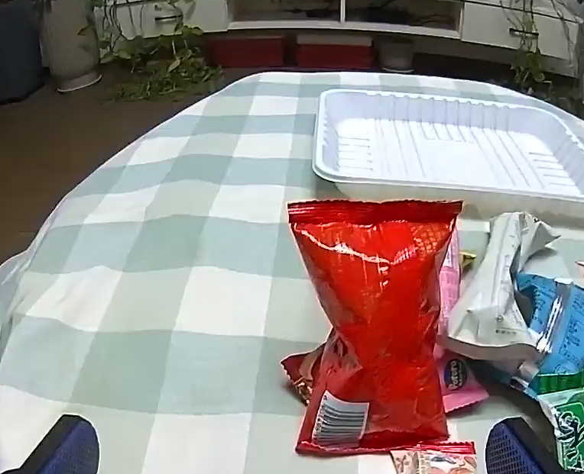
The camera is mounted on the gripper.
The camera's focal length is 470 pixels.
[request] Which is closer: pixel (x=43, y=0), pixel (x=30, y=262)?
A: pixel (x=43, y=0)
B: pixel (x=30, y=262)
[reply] B
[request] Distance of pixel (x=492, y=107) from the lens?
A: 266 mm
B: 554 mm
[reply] B
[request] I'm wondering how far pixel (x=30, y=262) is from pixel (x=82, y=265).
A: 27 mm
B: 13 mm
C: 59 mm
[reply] C
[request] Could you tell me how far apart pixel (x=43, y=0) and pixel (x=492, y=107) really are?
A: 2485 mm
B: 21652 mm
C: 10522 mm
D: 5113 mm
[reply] A
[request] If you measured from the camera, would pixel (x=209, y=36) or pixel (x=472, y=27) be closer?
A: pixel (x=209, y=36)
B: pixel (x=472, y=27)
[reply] B
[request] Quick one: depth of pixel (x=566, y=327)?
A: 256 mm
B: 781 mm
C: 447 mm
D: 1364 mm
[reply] A
